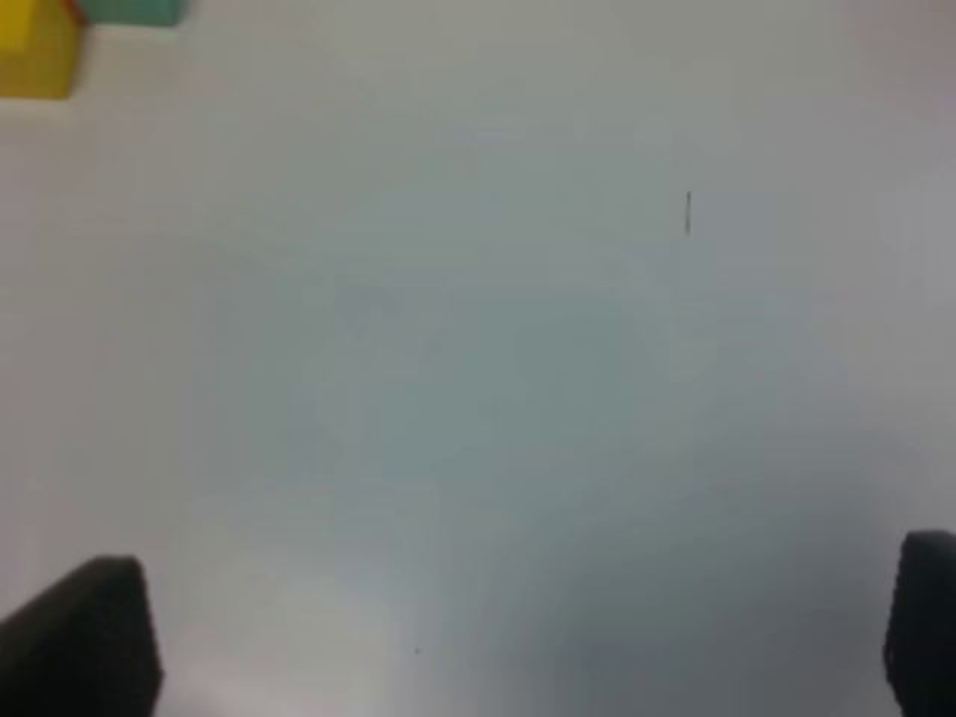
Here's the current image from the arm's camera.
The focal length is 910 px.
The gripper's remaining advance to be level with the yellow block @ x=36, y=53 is 0.31 metres.
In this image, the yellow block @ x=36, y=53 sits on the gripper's left.
